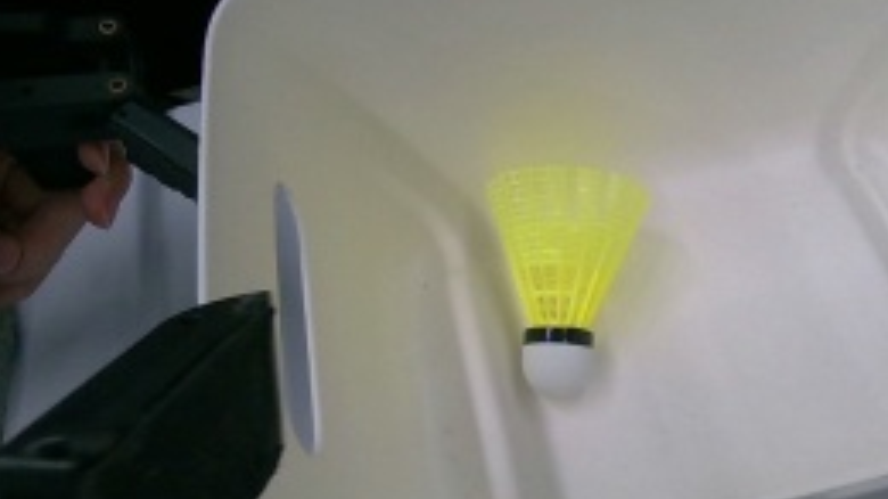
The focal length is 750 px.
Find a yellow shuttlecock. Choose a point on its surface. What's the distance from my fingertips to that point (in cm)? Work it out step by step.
Where the fingertips would meet: pixel (590, 313), depth ≈ 11.2 cm
Yellow shuttlecock: pixel (561, 271), depth ≈ 27.3 cm
Ahead = object depth − fingertip depth = 27.3 − 11.2 = 16.1 cm
Right of the fingertips ≈ 0.2 cm
Down from the fingertips ≈ -0.6 cm
Total distance = √(ahead² + right² + down²) = √(16.1² + 0.2² + (-0.6)²) = 16.1 cm
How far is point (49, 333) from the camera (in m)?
0.33
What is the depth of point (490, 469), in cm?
27.6
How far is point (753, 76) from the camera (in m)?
0.30
